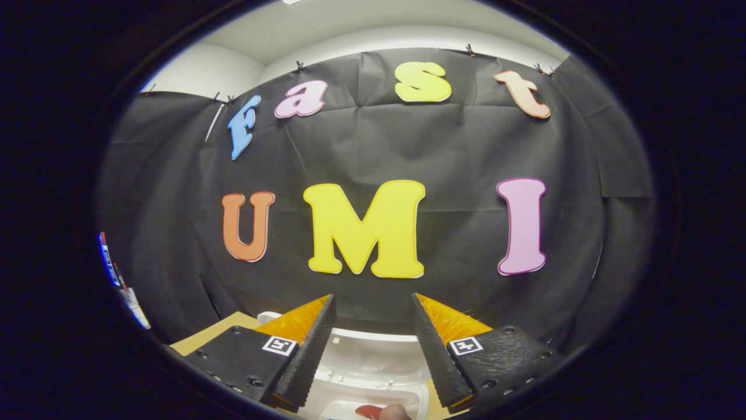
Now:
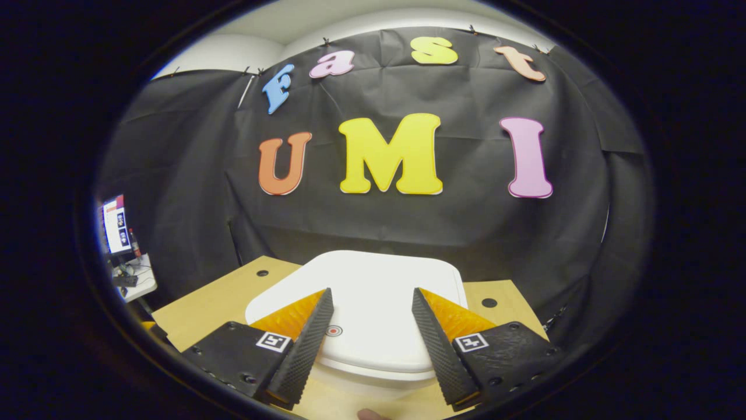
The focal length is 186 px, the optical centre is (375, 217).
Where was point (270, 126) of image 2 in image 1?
[232, 176]
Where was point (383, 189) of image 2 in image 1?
[356, 271]
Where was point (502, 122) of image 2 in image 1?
[500, 187]
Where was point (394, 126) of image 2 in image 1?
[368, 197]
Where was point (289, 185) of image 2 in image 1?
[255, 253]
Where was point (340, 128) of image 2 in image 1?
[305, 195]
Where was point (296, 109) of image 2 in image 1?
[260, 158]
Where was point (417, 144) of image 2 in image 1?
[395, 223]
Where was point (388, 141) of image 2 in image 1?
[361, 217]
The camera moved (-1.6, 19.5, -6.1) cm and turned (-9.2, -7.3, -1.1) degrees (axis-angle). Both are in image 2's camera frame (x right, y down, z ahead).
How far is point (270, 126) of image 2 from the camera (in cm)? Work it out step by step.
Same point in image 1: (232, 176)
Lens distortion: too large to triangulate
Depth by eye ≈ 71.0 cm
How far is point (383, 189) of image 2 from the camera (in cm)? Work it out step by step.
Same point in image 1: (356, 271)
Lens distortion: too large to triangulate
Depth by eye ≈ 60.6 cm
